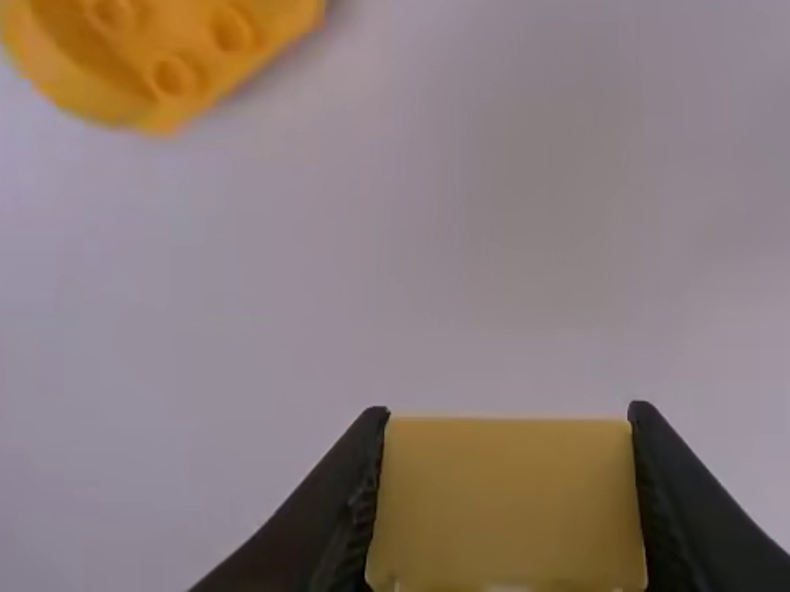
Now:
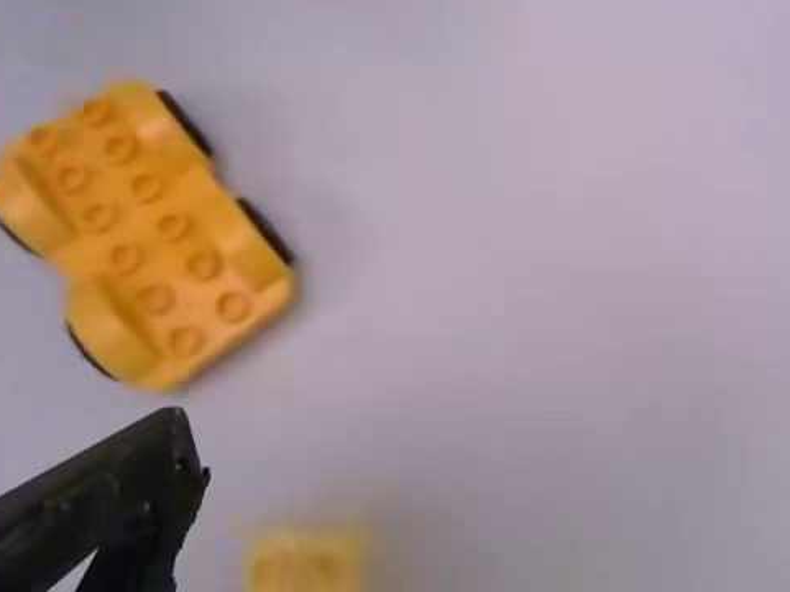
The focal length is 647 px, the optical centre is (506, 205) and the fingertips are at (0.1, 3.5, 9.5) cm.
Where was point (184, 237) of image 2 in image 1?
out of view
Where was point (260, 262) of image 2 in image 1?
out of view
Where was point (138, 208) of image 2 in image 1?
out of view
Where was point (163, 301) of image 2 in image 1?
[134, 15]
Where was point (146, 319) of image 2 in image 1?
[117, 44]
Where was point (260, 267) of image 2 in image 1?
out of view
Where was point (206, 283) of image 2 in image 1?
out of view
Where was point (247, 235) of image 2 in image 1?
out of view
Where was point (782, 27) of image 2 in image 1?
out of view
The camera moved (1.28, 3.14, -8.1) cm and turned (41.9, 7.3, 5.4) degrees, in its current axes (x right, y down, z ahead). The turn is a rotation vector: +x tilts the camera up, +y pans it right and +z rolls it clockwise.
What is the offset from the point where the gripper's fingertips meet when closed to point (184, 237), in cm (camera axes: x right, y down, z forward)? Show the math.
Same point in image 1: out of view, so can't triangulate
Depth by eye ≈ 19.3 cm
Right of the camera = (x - centre x) · depth / focal length = (184 - 506) · 19.3 / 647 = -9.6 cm
Down from the camera = (y - centre y) · depth / focal length = (237 - 205) · 19.3 / 647 = 1.0 cm
Offset = (right, down, depth) - fingertips = (-9.6, 1.0, 19.3) - (0.1, 3.5, 9.5) = (-9.7, -2.5, 9.8) cm
Is that point where the fingertips would close? no
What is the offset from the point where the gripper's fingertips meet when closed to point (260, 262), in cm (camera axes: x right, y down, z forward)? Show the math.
Same point in image 1: out of view, so can't triangulate
Depth by eye ≈ 18.9 cm
Right of the camera = (x - centre x) · depth / focal length = (260 - 506) · 18.9 / 647 = -7.2 cm
Down from the camera = (y - centre y) · depth / focal length = (262 - 205) · 18.9 / 647 = 1.7 cm
Offset = (right, down, depth) - fingertips = (-7.2, 1.7, 18.9) - (0.1, 3.5, 9.5) = (-7.3, -1.8, 9.4) cm
Is that point where the fingertips would close? no
